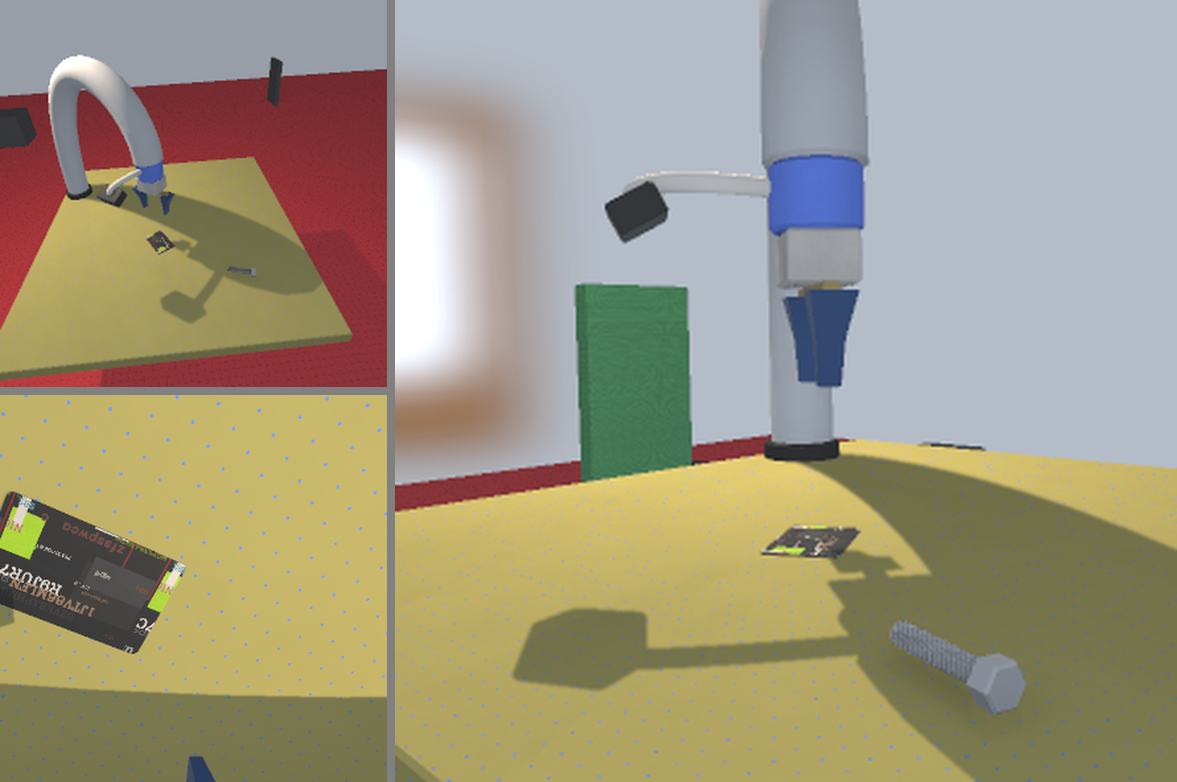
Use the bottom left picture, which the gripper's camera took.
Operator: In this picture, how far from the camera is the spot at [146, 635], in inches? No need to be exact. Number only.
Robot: 10
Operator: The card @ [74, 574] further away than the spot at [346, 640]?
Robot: No
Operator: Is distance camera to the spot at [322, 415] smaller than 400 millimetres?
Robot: Yes
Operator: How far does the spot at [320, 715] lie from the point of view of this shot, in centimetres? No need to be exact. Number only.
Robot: 30
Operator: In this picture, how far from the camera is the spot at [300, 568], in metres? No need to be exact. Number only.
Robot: 0.25
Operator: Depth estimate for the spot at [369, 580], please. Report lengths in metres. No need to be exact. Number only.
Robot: 0.26
